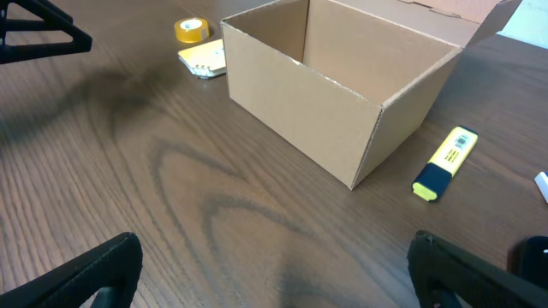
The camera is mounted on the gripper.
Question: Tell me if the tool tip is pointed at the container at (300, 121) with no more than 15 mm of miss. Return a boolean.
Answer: false

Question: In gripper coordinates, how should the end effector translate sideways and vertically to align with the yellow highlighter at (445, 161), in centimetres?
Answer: Shift 16.9 cm to the right and 4.9 cm down.

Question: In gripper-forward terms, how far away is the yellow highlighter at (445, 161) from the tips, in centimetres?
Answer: Around 17.2 cm forward.

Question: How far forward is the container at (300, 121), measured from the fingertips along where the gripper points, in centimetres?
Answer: Roughly 18.5 cm.

